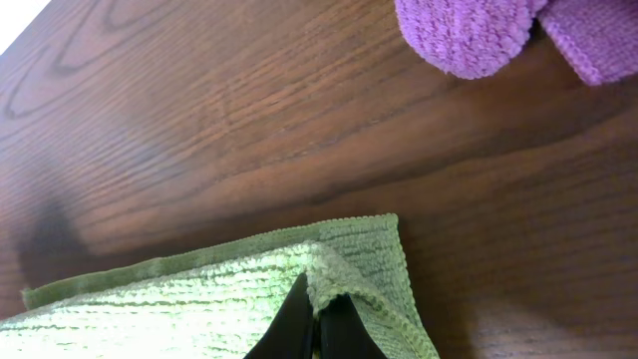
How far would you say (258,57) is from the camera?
0.194m

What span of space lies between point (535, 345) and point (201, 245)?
0.165m

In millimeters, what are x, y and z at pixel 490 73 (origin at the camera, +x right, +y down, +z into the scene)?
(59, -36, 109)

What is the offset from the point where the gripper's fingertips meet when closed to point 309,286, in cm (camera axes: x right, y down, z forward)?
(-0.1, -0.7, -1.3)

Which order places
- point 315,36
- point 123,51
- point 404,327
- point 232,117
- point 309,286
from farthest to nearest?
point 123,51, point 232,117, point 315,36, point 404,327, point 309,286

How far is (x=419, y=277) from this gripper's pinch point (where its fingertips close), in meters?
0.055

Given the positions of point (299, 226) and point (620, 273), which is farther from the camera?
point (299, 226)

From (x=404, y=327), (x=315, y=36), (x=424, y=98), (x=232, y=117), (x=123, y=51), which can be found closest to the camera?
(x=404, y=327)

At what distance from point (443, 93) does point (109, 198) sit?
0.247m

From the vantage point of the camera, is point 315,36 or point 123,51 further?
point 123,51

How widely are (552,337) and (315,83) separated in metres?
0.145

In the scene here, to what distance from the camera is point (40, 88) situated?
0.349 m

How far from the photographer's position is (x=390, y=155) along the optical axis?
0.144 metres

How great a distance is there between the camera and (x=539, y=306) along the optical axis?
0.358 ft

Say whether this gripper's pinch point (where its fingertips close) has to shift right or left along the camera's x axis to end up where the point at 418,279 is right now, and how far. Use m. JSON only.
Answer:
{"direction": "right", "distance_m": 0.041}

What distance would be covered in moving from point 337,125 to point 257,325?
0.329 feet

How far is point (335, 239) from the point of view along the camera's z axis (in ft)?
0.472

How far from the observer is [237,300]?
0.145 meters

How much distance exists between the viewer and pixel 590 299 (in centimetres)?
10.3

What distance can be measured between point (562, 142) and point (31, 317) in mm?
292

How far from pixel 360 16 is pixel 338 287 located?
13.8cm

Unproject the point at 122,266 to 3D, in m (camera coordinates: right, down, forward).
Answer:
(-0.137, 0.063, 0.227)

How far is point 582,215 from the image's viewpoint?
0.108 m

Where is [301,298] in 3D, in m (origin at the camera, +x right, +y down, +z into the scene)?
(-0.003, 0.028, 0.075)

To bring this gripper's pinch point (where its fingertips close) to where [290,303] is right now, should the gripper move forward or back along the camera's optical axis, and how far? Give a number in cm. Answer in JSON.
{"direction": "back", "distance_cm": 2.3}

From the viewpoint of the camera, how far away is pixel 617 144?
0.106 m
